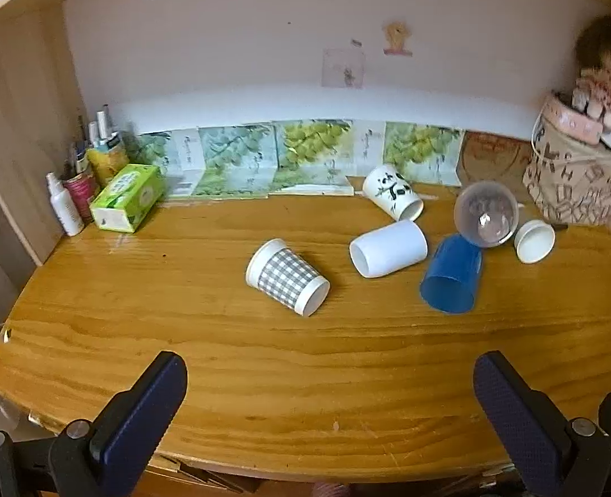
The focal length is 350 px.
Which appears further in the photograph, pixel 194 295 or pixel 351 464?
pixel 194 295

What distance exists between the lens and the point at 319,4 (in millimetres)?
451

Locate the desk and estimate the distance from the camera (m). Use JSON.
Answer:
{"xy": [213, 385], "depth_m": 0.353}

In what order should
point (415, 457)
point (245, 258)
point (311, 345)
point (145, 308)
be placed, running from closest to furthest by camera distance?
point (415, 457) → point (311, 345) → point (145, 308) → point (245, 258)

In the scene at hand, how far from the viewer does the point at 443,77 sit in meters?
0.513

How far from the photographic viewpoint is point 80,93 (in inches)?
21.90

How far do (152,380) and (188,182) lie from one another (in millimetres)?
621

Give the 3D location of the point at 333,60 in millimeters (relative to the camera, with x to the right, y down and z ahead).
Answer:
(44, -318, 519)

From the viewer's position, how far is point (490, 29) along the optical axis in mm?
435

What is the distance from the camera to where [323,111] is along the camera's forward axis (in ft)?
1.927

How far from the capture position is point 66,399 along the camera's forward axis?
328 mm

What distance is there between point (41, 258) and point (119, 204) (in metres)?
0.204

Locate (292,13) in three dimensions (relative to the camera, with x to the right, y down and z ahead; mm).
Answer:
(-27, -383, 466)

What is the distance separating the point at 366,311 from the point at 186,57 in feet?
1.710

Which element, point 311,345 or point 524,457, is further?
point 311,345

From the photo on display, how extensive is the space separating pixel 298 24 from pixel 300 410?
0.555 meters

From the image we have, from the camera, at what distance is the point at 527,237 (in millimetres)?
438

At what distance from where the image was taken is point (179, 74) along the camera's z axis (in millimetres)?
547
